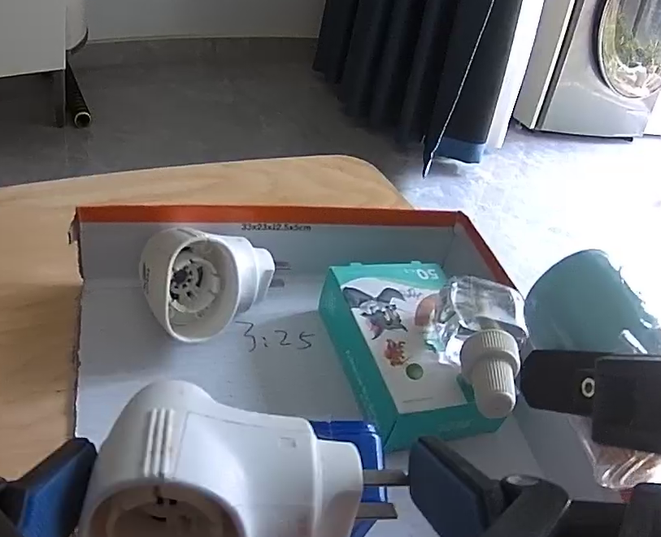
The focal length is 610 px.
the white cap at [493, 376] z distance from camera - 25.0 cm
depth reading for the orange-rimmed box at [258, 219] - 32.7 cm
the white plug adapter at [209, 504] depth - 11.0 cm
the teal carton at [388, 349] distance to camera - 28.0 cm
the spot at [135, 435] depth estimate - 11.6 cm
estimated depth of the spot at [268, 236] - 33.0 cm
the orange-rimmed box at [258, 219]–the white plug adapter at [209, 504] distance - 22.9 cm
